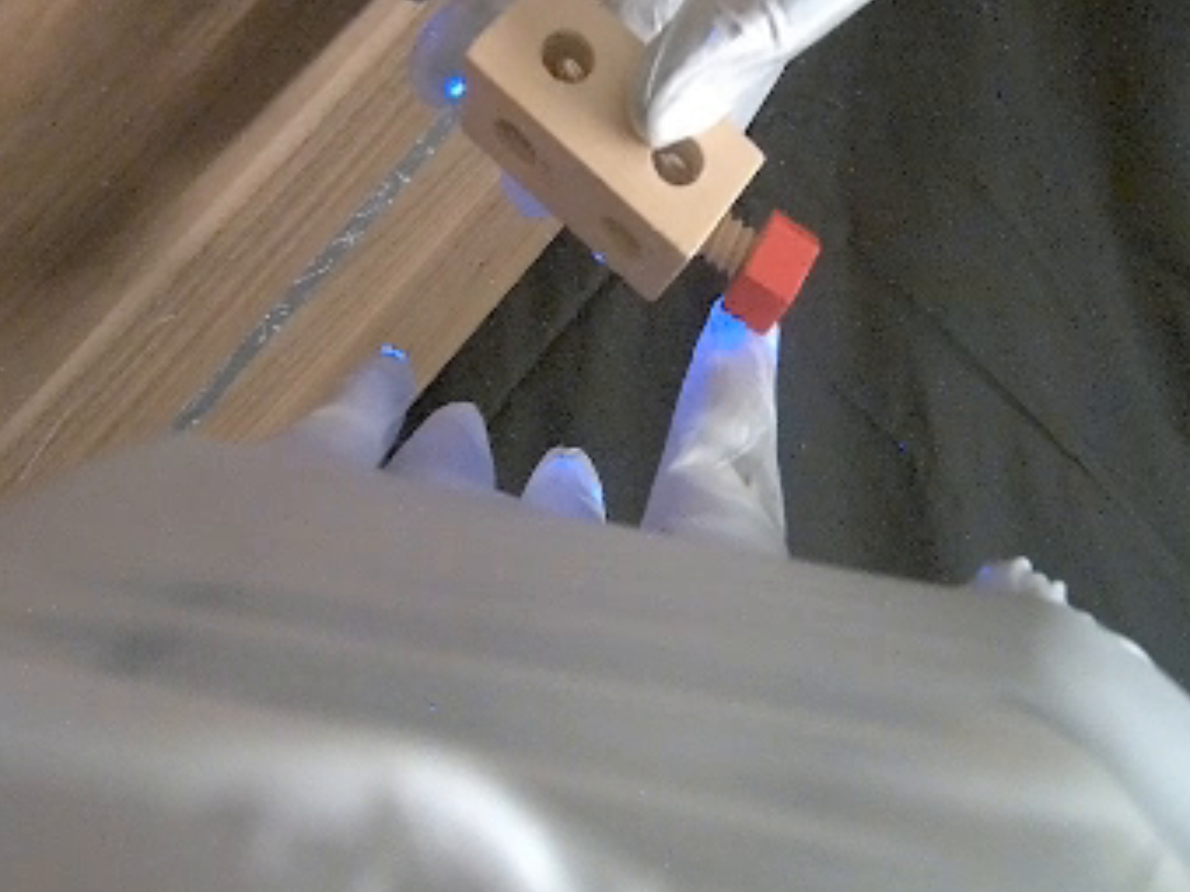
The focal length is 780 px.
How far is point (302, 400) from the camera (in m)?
0.432
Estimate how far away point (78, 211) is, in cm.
22.1
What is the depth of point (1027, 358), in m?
0.631
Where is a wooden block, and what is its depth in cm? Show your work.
Pixel: (642, 201)
Edge pixels: (491, 30), (710, 231)
Size in the image = √((710 − 491)² + (231 − 30)²) = 297 px
Physical size ≈ 5.8 cm
Depth = focal length × physical size / size in the image = 780 × 5.8 / 297 = 15.2 cm
